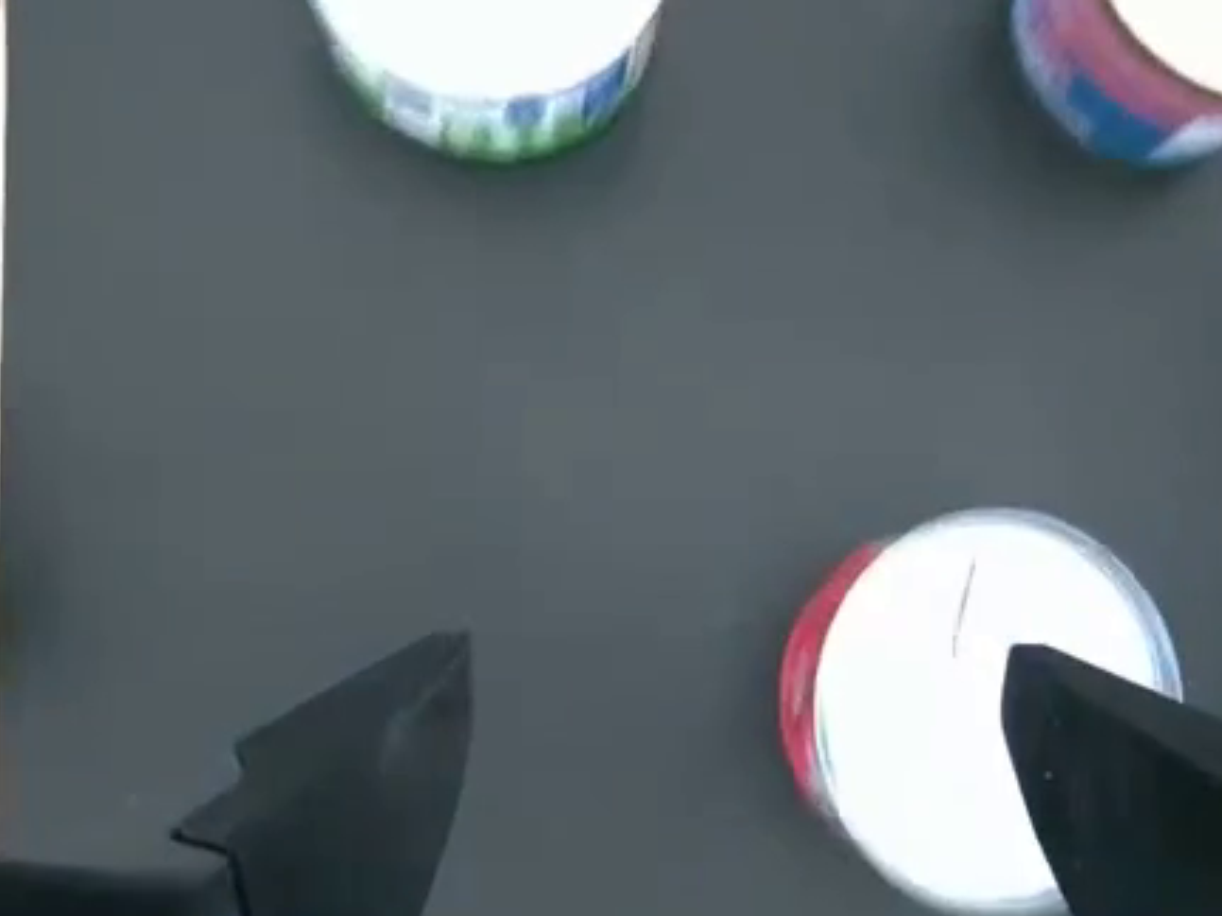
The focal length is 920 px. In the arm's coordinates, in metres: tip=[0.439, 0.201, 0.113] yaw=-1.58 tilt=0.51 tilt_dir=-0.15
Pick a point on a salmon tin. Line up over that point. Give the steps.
Salmon tin: at (1163, 75)
Spot straight below the gripper: (667, 662)
Offset right in the picture ≈ 0.115 m
Offset up in the picture ≈ 0.138 m
Picture right, in the arm's axes = (cos(yaw), sin(yaw)) = (cos(-1.58), sin(-1.58)) = (-0.009, -1.000)
Picture up, in the arm's axes = (-sin(yaw), cos(yaw)) = (1.000, -0.009)
Move = offset right · picture right + offset up · picture up = 0.115 · (-0.009, -1.000) + 0.138 · (1.000, -0.009) = (0.137, -0.116) m
Goal = tip + move = (0.439, 0.201) + (0.137, -0.116) = (0.576, 0.085) m
Length of the move = √(0.137² + (-0.116)²) = 0.180 m
Lined up before moving (within 0.02 m)? 0.180 ≥ 0.02, so no
